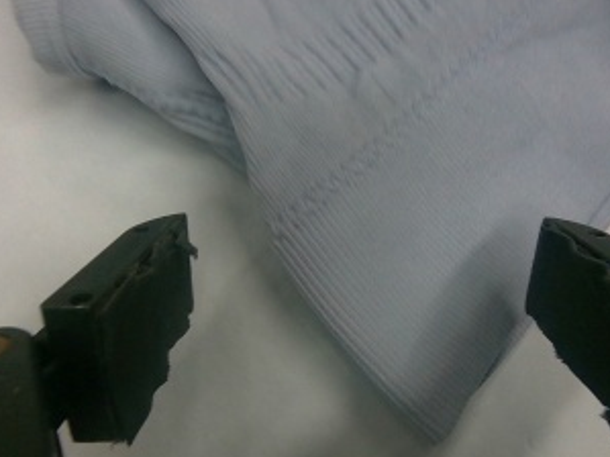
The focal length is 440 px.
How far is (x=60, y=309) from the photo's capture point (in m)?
0.062

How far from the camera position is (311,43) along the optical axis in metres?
0.113

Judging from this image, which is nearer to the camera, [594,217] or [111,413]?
[111,413]

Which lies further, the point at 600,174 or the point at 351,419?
the point at 600,174

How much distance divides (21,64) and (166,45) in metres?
0.064

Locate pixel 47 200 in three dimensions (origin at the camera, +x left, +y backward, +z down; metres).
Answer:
(0.071, -0.125, -0.008)

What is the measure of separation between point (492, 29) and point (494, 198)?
50 millimetres

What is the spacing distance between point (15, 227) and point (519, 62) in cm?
14.9

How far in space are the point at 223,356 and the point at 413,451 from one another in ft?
0.167

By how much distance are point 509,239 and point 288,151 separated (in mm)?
64

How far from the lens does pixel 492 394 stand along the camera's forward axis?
0.108 m

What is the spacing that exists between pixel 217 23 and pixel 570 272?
0.094 m

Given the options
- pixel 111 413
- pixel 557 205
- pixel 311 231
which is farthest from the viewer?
pixel 557 205

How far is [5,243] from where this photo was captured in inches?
4.72

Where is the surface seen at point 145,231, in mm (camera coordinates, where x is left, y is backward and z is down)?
(31, -88, 1)

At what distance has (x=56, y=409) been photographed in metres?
0.066

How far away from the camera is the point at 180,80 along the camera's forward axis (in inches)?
4.30

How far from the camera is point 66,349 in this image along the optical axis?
6.3 cm

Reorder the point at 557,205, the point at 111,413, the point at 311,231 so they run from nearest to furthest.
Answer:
the point at 111,413
the point at 311,231
the point at 557,205

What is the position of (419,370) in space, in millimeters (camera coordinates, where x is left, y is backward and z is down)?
(-27, -102, 33)

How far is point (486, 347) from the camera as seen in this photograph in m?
0.108

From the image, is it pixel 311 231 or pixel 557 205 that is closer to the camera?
pixel 311 231

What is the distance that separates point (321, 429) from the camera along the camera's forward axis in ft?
0.345
